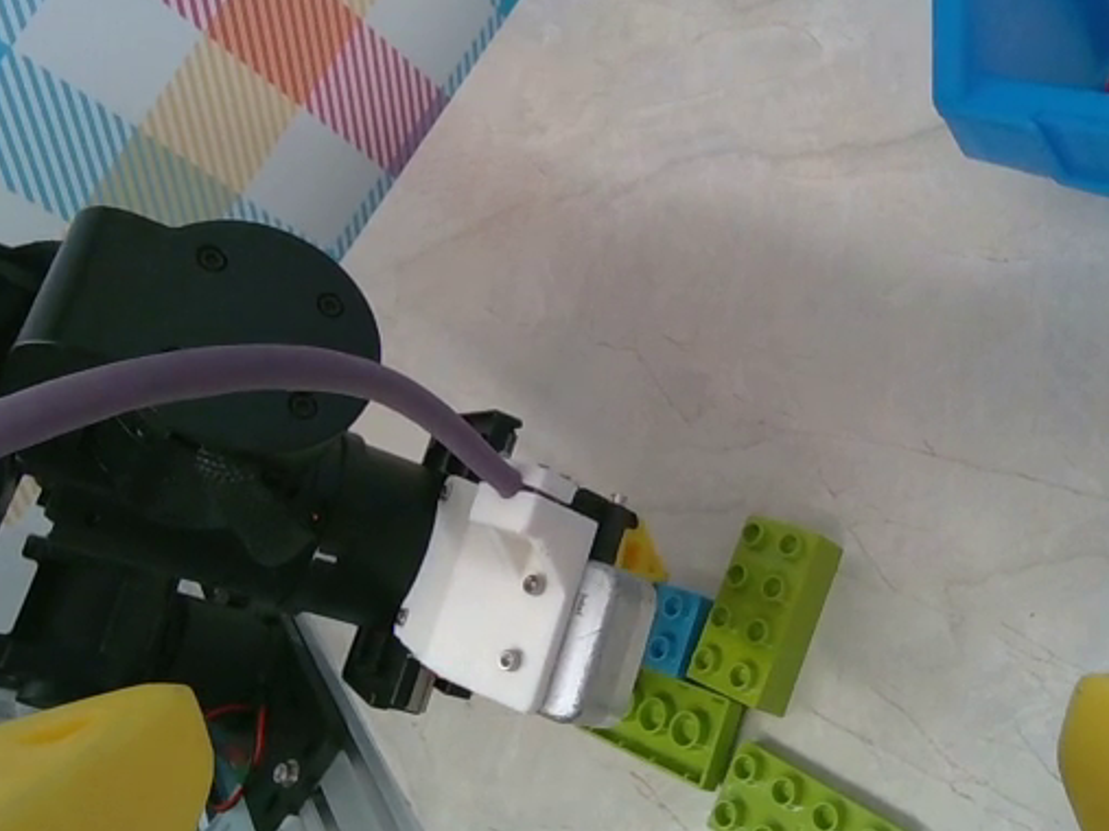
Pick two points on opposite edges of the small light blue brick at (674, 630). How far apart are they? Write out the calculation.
True span ≈ 3.1 cm
Edges: (662, 673), (685, 591)
Span in pixels = √((685 - 662)² + (673 - 591)²) = 85 px
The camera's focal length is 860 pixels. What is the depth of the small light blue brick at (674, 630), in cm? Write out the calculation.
Distance = focal length × true span / span in pixels = 860 × 3.1 / 85 = 31.4 cm
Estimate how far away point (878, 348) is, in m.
0.339
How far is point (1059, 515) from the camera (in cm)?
27.0
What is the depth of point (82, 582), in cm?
40.3
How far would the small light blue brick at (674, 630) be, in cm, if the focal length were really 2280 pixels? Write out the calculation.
Distance = focal length × true span / span in pixels = 2280 × 3.1 / 85 = 83.2 cm
